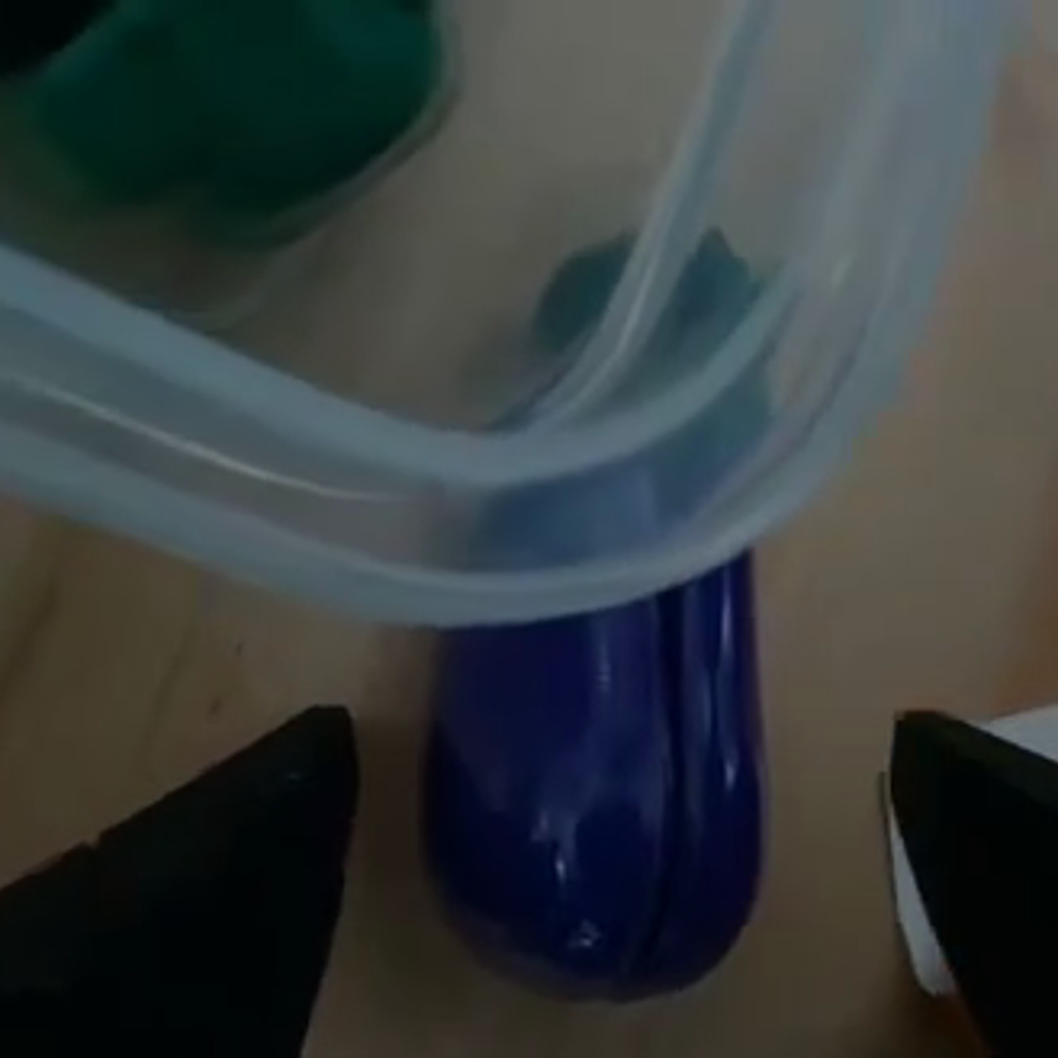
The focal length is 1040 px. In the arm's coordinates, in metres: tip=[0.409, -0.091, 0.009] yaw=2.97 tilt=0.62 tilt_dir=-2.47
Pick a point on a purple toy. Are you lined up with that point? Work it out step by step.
Purple toy: at (602, 802)
Going straight down, the gripper lands at: (627, 769)
Offset right in the image ≈ -0.010 m
Offset up in the image ≈ -0.002 m
Image right, in the arm's axes = (cos(yaw), sin(yaw)) = (cos(2.97), sin(2.97)) = (-0.985, 0.171)
Image up, in the arm's axes = (-sin(yaw), cos(yaw)) = (-0.171, -0.985)
Move = offset right × image right + offset up × image up = -0.010 × (-0.985, 0.171) + (-0.002) × (-0.171, -0.985) = (0.010, 0.000) m
Target = tip + move = (0.409, -0.091) + (0.010, 0.000) = (0.419, -0.091) m
Distance to move = √(0.010² + 0.000²) = 0.010 m
Lined up (within 0.02 m)? 0.010 < 0.02, so yes
